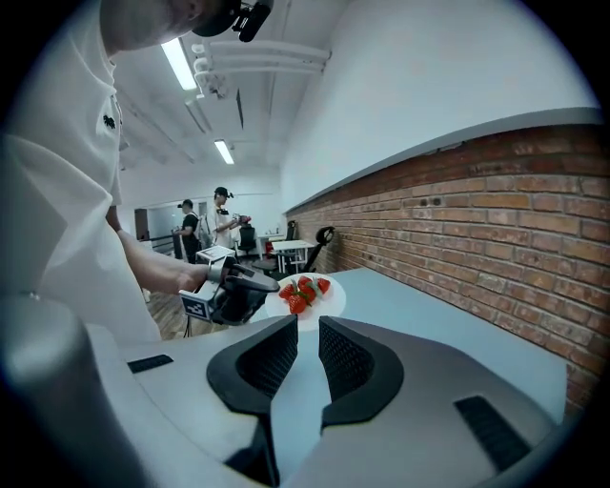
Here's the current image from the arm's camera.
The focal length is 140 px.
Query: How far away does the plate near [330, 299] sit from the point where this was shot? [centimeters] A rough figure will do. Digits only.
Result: 27
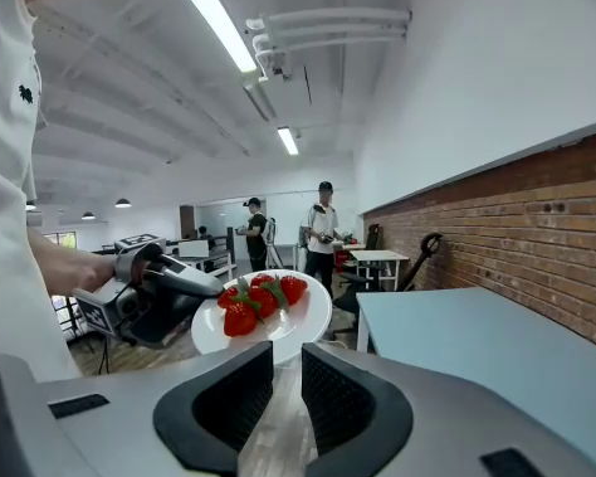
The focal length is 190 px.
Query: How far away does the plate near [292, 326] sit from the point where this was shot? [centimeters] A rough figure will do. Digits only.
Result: 18
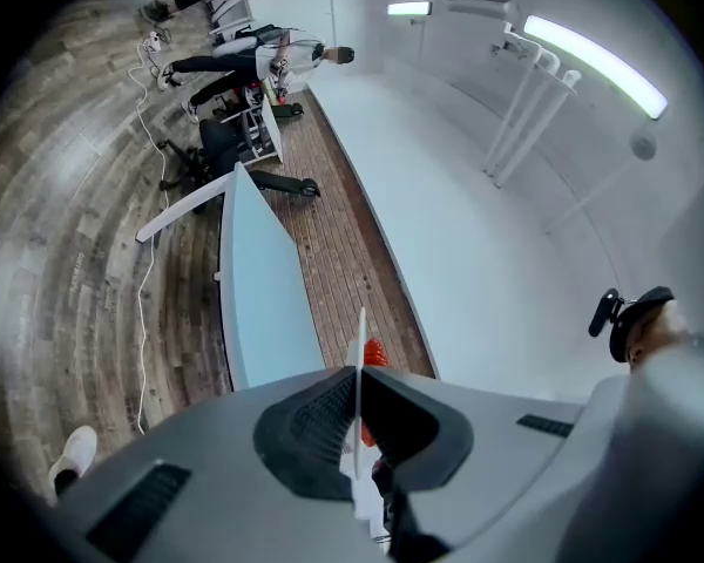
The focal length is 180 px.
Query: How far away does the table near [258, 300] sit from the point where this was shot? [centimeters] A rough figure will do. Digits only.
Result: 56
